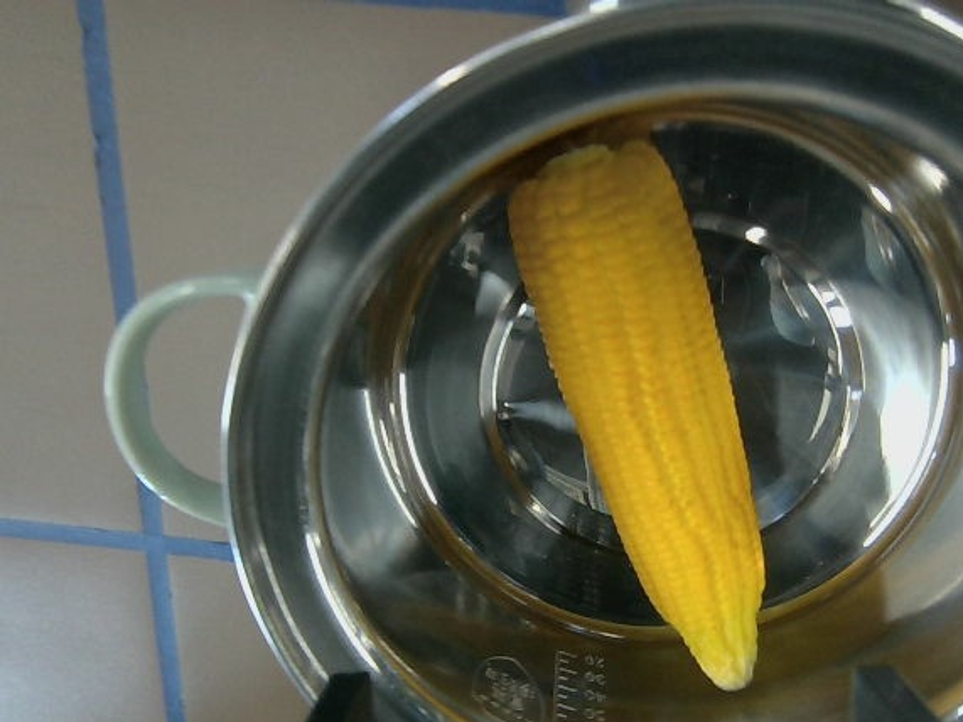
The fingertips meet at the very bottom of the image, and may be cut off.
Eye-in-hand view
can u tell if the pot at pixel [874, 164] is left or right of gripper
Right
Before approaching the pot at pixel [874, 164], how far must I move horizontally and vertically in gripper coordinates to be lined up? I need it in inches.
Right by 3.2 inches and up by 4.7 inches
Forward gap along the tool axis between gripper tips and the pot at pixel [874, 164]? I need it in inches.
Approx. 2.8 inches
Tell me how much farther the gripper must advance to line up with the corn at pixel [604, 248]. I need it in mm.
Approx. 54 millimeters
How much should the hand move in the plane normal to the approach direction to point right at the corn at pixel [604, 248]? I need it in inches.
Right by 0.1 inches and up by 3.7 inches
